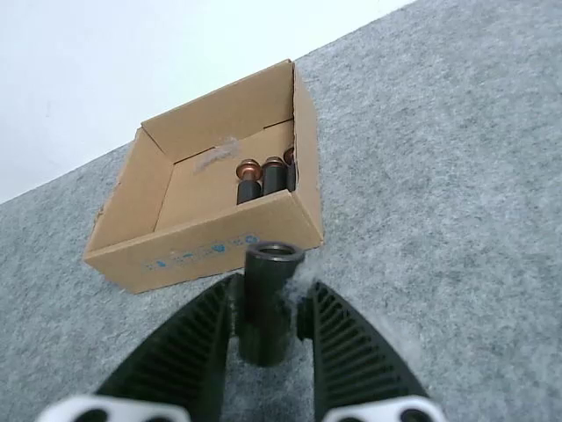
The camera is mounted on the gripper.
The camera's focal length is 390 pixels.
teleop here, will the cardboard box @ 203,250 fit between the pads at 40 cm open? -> Yes
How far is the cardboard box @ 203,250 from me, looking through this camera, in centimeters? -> 24.2
